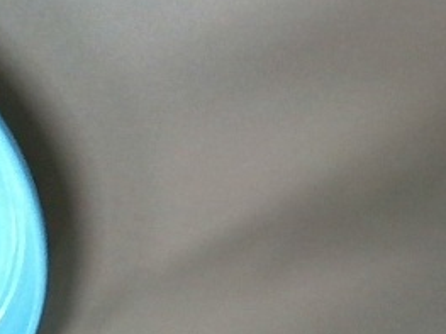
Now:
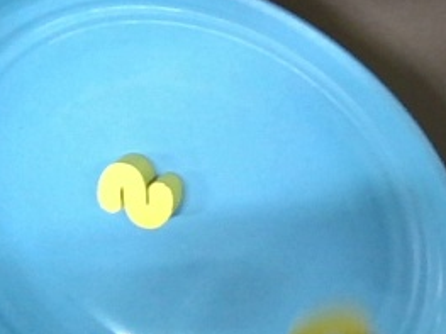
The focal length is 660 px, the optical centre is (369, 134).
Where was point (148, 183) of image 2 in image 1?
out of view
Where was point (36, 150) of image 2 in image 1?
out of view
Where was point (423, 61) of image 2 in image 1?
out of view
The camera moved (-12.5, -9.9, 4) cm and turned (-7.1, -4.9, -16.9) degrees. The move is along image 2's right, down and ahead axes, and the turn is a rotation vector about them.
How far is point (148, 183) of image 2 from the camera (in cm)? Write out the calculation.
Same point in image 1: out of view, so can't triangulate
Estimated depth ≈ 20.3 cm
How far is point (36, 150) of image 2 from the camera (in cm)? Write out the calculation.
Same point in image 1: out of view, so can't triangulate
Estimated depth ≈ 20.6 cm
